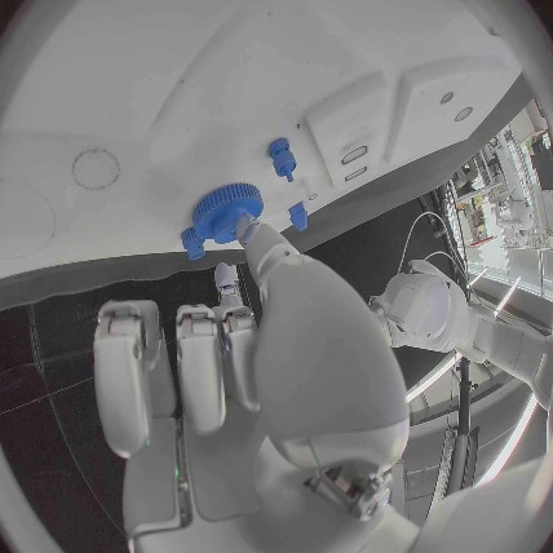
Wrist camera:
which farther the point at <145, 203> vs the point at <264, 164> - the point at <264, 164>
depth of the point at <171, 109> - 0.050 m
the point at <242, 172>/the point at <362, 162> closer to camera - the point at <242, 172>
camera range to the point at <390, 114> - 0.088 m
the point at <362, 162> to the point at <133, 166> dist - 0.178 m
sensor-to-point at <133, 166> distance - 0.062 m
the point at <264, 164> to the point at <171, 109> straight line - 0.075 m
